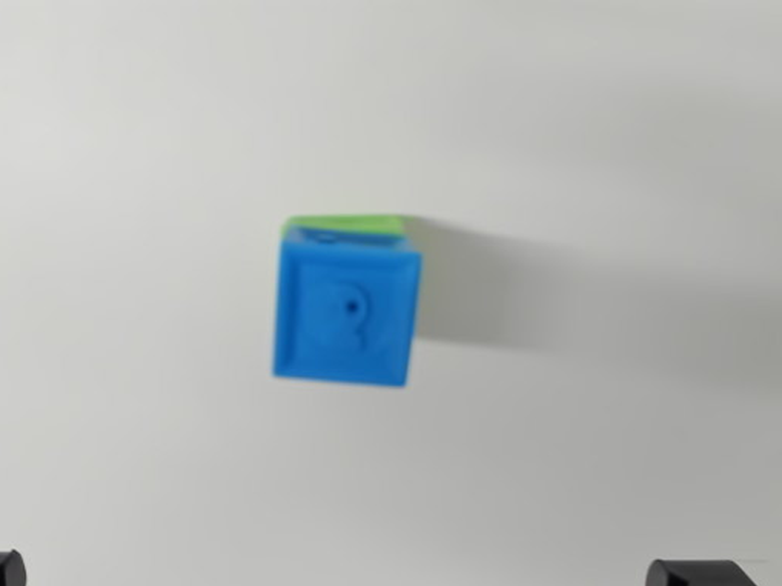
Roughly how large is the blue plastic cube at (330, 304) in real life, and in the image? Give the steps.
True size ≈ 5.2 cm
Endpoints: (278, 300), (415, 312)
Size in the image = √((415 - 278)² + (312 - 300)²) = 138 px
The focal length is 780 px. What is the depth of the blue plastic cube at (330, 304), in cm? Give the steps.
Depth = focal length × true size / size in the image = 780 × 5.2 / 138 = 29.4 cm
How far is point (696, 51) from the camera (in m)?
0.362
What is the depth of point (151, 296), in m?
0.395
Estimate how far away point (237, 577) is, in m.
0.438
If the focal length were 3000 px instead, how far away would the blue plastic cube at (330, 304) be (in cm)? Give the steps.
Depth = focal length × true size / size in the image = 3000 × 5.2 / 138 = 113.0 cm
